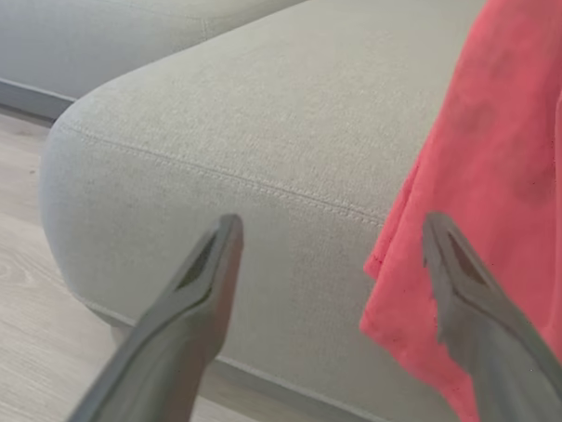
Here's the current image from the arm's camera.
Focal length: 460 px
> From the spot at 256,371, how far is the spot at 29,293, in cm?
44.1 centimeters
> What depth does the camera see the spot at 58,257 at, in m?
0.585 meters
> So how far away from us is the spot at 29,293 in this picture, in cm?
76.8 centimeters
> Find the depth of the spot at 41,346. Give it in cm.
69.1 centimeters
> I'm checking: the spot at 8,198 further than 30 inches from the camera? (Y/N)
Y
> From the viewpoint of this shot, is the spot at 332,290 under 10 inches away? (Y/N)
N
